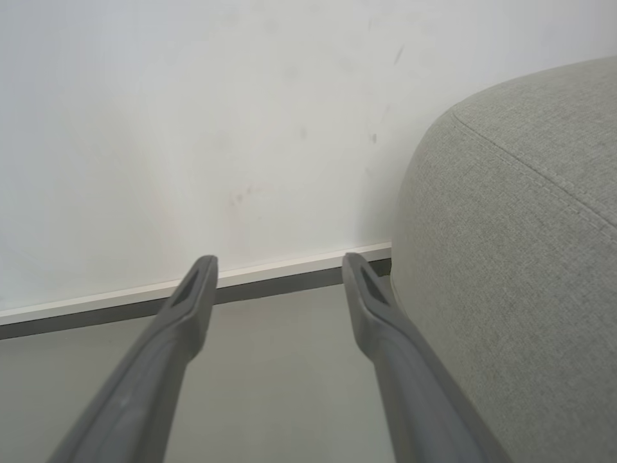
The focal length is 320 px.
Find the real distance, not the image one, between the spot at pixel (590, 218) and the spot at pixel (286, 92). (Unit: centimeters)
Approx. 30.7 centimetres.
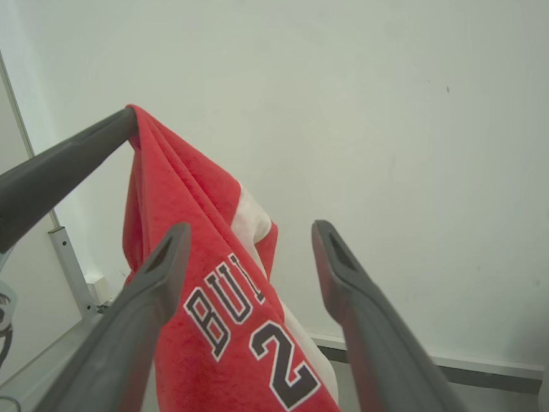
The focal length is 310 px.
Find the real distance, not the image one, between the spot at pixel (539, 55) and the spot at pixel (511, 49). (Unit: centimeters)
Approx. 3.7 centimetres.
